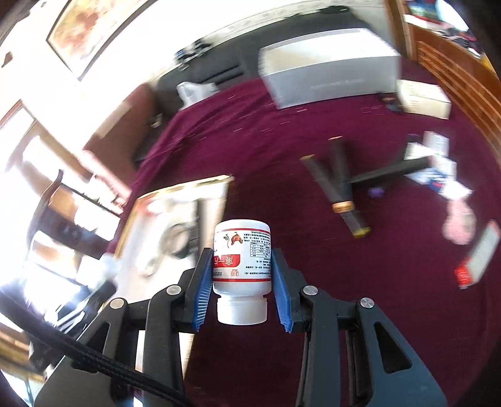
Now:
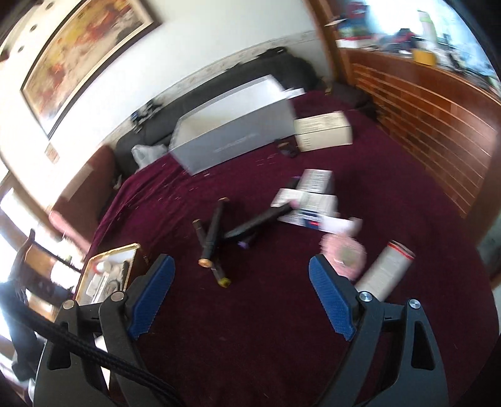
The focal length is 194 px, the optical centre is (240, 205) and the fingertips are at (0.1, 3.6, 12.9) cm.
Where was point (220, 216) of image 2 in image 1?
[345, 156]
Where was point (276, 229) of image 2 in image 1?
[399, 182]
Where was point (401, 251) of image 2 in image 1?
[495, 229]
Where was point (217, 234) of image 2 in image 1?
[347, 175]
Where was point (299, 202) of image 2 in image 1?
[434, 160]
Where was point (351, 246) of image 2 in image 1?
[469, 214]
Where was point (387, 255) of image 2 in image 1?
[488, 231]
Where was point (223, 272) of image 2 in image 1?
[363, 220]
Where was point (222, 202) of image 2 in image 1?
[340, 141]
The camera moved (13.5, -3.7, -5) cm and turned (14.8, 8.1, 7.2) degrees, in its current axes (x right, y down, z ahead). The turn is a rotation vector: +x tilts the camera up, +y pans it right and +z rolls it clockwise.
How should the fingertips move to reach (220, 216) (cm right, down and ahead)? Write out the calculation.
Match in image 1: (345, 156)
Lens distortion: too large to triangulate
Depth by eye ≈ 32.1 cm
Right of the camera = (x - centre x) * depth / focal length = (220 - 240) * 32.1 / 194 = -3.3 cm
Down from the camera = (y - centre y) * depth / focal length = (216 - 205) * 32.1 / 194 = 1.8 cm
Offset = (right, down, depth) - fingertips = (-3.3, 1.8, 32.1) - (0.1, 3.6, 12.9) = (-3.4, -1.8, 19.2) cm
Would the fingertips close on that exact spot? no
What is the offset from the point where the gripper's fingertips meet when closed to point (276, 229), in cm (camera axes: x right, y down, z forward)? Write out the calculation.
Match in image 1: (399, 182)
Lens distortion: too large to triangulate
Depth by eye ≈ 27.6 cm
Right of the camera = (x - centre x) * depth / focal length = (276 - 240) * 27.6 / 194 = 5.1 cm
Down from the camera = (y - centre y) * depth / focal length = (229 - 205) * 27.6 / 194 = 3.4 cm
Offset = (right, down, depth) - fingertips = (5.1, 3.4, 27.6) - (0.1, 3.6, 12.9) = (5.0, -0.2, 14.7) cm
Would the fingertips close on that exact spot? no
